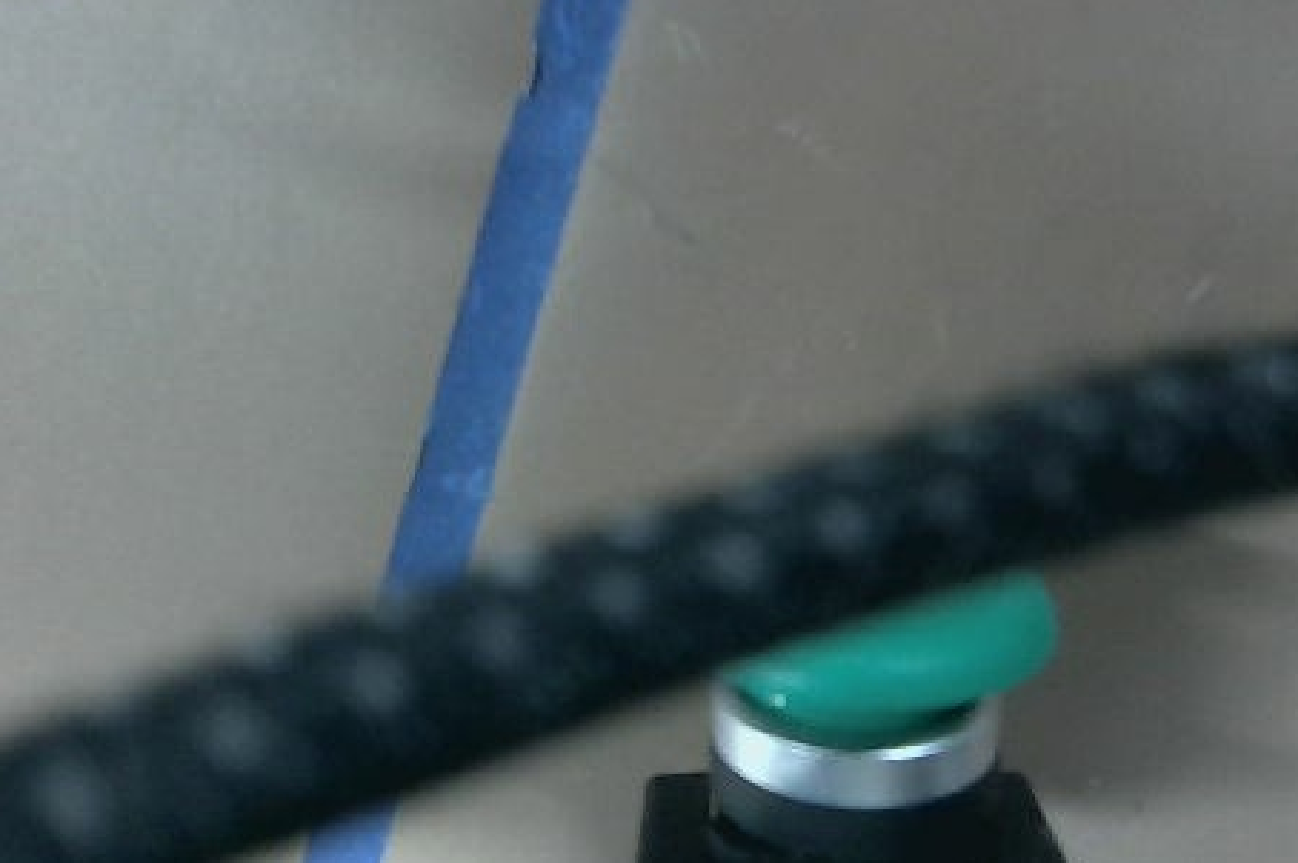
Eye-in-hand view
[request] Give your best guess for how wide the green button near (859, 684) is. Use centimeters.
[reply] 1.2
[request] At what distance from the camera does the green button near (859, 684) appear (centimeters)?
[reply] 13.4
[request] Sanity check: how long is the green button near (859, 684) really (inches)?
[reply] 1.2
